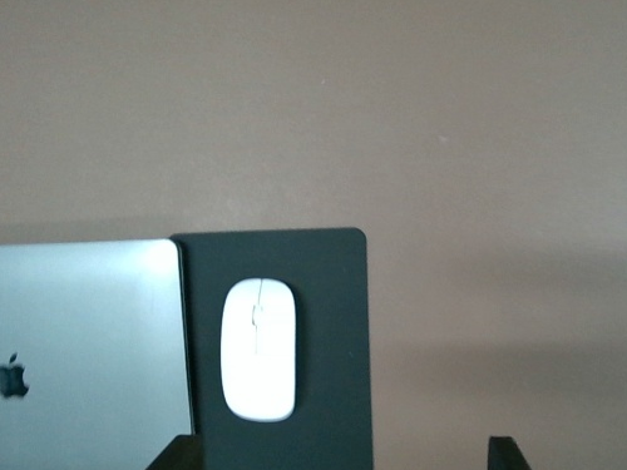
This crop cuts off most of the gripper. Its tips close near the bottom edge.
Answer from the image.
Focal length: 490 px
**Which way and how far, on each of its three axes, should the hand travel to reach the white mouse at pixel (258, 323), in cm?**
Left 8.0 cm, up 0.8 cm and forward 21.5 cm.

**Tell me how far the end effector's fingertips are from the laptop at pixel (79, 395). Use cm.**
33.1 cm.

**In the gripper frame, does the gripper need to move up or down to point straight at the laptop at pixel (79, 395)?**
Down.

